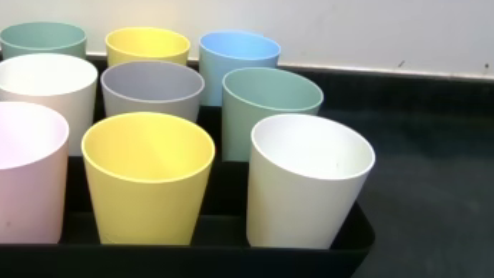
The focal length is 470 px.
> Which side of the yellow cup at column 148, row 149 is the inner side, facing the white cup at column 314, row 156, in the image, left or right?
Right
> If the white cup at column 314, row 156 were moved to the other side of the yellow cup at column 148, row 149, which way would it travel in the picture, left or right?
Left
